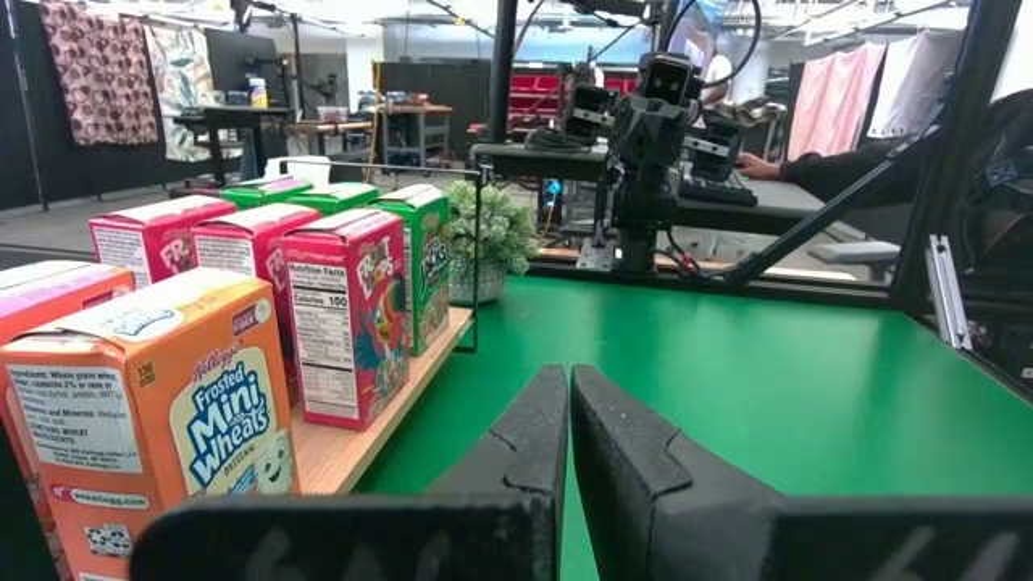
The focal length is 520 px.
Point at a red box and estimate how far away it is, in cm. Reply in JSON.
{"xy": [346, 259], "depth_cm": 27.8}
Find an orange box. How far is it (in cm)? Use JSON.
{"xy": [149, 373], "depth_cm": 15.8}
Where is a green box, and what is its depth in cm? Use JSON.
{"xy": [417, 202], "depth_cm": 38.7}
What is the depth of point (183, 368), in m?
0.170
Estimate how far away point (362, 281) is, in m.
0.296
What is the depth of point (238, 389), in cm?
19.7
